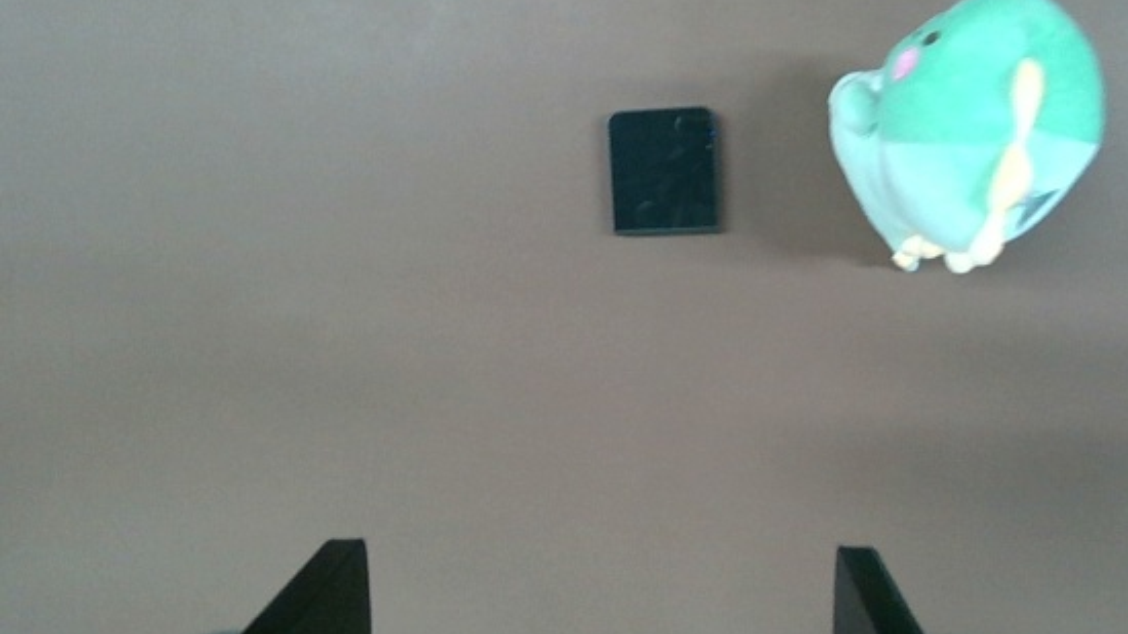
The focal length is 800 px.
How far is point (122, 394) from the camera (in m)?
0.61
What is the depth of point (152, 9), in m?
0.56
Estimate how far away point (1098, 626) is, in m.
0.58
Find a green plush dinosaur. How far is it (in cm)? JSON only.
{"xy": [964, 138], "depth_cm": 36.2}
